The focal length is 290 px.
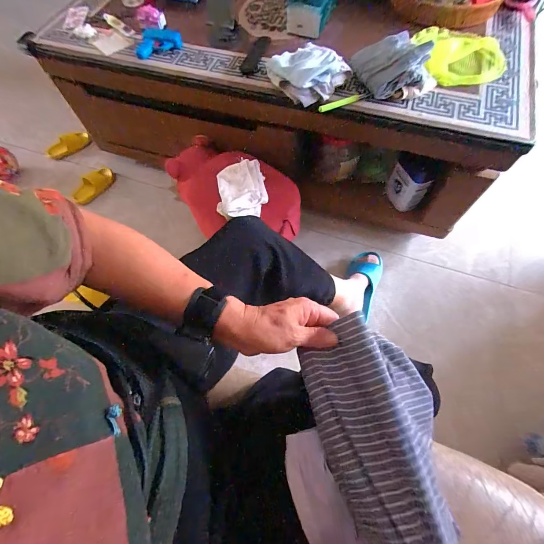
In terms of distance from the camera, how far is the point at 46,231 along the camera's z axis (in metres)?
0.254

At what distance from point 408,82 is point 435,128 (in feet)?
0.377

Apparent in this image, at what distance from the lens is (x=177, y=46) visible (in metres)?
0.750

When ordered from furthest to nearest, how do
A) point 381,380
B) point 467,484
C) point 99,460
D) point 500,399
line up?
1. point 500,399
2. point 467,484
3. point 381,380
4. point 99,460

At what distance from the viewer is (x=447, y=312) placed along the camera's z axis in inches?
33.86

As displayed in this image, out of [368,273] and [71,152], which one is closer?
[368,273]

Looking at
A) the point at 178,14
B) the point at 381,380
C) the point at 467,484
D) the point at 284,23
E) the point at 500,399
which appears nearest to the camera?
the point at 381,380

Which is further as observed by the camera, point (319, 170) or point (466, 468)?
point (319, 170)

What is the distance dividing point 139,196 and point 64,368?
1.123 metres

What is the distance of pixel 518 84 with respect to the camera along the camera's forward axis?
67.1 cm

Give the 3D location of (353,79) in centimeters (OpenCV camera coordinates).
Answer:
(18.2, -43.3, 66.1)

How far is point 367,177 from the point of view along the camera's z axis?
2.832ft

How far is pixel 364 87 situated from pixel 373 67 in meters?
0.039

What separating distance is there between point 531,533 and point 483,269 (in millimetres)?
726

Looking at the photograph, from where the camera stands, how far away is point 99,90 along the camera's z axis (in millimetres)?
862

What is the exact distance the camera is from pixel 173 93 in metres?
0.778

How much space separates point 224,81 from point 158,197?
0.600 metres

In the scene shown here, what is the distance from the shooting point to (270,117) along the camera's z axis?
75.5 centimetres

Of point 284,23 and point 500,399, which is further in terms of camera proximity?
point 284,23

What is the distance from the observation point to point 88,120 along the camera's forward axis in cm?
99.6

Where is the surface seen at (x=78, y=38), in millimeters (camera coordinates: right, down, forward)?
(-530, -639, 805)

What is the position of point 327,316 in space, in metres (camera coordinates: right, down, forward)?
(0.065, 0.052, 0.345)

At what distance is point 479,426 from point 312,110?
85.3cm
